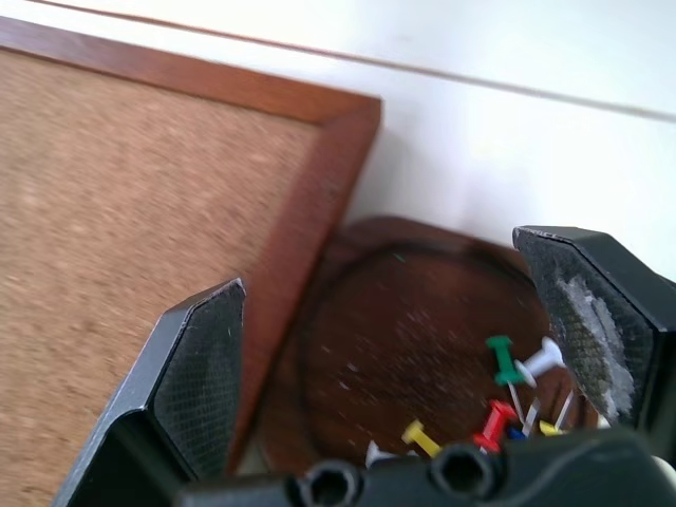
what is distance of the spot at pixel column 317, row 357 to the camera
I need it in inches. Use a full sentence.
The camera sees the spot at pixel column 317, row 357 at a depth of 5.2 in.

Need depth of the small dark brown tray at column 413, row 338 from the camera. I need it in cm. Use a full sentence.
The small dark brown tray at column 413, row 338 appears at a camera distance of 13.5 cm.

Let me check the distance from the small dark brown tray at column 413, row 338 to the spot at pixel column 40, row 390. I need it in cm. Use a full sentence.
The 3D distance between the small dark brown tray at column 413, row 338 and the spot at pixel column 40, row 390 comes to 11.7 cm.

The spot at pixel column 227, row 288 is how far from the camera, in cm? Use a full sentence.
From the viewpoint of this photo, the spot at pixel column 227, row 288 is 9.5 cm away.

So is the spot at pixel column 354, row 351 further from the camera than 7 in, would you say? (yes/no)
no

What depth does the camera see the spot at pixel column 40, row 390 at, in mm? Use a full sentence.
Seen from the camera, the spot at pixel column 40, row 390 lies at a depth of 127 mm.

